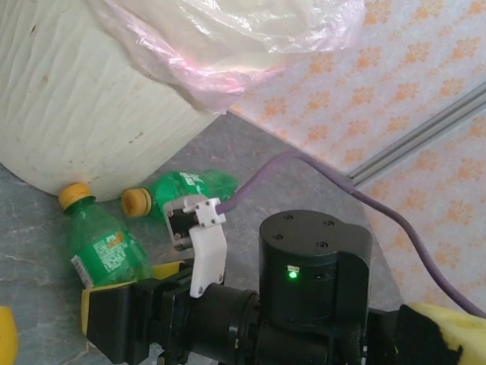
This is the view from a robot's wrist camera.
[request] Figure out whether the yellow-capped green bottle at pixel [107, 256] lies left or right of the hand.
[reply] left
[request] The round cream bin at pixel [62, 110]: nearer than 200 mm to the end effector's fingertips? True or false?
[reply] false
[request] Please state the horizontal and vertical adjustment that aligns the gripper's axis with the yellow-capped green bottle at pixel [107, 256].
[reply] left by 8.2 cm, down by 13.2 cm
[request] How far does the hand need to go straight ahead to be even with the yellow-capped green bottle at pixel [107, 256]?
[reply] 20.2 cm
